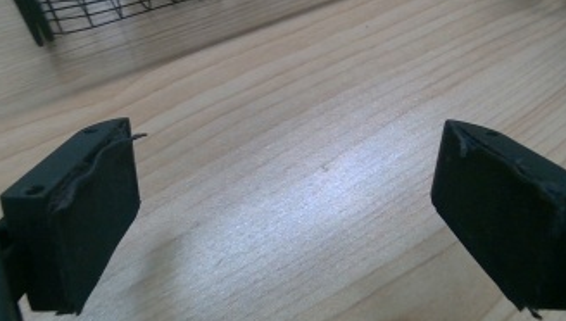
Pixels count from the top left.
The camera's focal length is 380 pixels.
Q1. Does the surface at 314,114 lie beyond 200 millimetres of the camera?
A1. No

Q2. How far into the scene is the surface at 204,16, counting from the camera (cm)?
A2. 17.8 centimetres

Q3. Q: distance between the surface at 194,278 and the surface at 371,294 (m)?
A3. 0.055 metres

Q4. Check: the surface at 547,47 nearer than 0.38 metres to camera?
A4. Yes

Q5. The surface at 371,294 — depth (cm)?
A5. 11.8 centimetres

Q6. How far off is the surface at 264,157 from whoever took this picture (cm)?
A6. 14.0 centimetres

